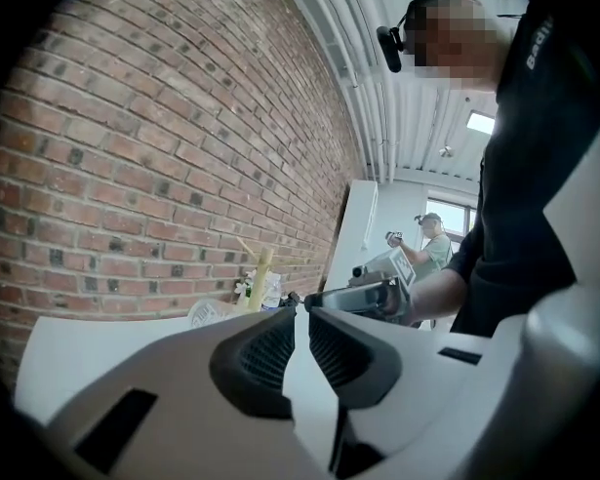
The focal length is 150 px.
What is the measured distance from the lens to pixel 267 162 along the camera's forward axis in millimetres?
592

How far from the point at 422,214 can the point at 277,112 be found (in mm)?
2797

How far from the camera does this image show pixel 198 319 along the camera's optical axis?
156mm

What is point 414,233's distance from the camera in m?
2.17

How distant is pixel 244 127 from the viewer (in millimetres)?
449

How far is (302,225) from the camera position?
3.175 ft

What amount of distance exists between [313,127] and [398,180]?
2.41m

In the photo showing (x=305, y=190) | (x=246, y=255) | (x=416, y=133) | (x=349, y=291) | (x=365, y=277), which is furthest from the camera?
(x=416, y=133)

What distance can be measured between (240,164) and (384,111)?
1.72m

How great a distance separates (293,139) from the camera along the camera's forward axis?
67.8cm

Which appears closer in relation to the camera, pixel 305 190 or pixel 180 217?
pixel 180 217

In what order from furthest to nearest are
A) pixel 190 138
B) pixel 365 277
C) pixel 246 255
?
1. pixel 246 255
2. pixel 190 138
3. pixel 365 277

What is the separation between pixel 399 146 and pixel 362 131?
955 mm

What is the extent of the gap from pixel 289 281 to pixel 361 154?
2.03 metres

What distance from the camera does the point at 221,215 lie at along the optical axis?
1.586ft

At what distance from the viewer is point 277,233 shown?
769mm

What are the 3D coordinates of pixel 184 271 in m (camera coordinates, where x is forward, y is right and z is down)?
(0.405, -0.374, 0.104)

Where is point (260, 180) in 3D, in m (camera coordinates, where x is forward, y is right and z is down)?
(0.589, -0.166, -0.255)

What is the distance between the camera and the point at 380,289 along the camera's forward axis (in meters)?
0.18

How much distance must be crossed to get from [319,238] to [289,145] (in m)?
0.77

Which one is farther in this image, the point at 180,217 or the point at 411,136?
the point at 411,136

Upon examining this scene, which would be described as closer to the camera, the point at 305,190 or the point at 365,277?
the point at 365,277

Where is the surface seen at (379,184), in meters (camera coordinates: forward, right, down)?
(2.486, 1.492, -1.044)
